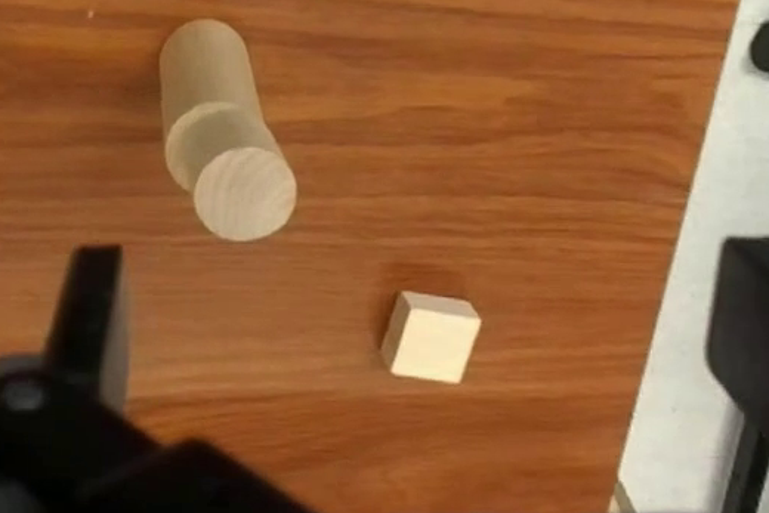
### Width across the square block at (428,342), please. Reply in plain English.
For the square block at (428,342), the width is 0.033 m.

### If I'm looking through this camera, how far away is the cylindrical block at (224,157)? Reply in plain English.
The z-distance from the camera to the cylindrical block at (224,157) is 0.285 m.

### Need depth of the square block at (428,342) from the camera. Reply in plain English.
The estimated depth of the square block at (428,342) from the camera is 0.418 m.

